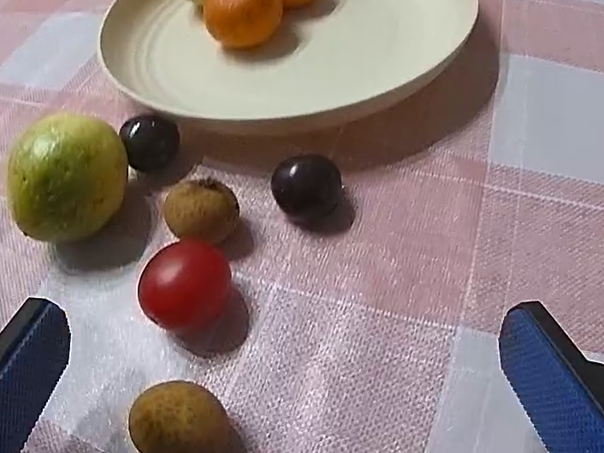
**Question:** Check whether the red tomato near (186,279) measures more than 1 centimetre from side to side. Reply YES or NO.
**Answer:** YES

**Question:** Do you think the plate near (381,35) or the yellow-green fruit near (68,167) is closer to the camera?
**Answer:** the yellow-green fruit

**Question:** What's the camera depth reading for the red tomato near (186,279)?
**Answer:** 15.1 centimetres

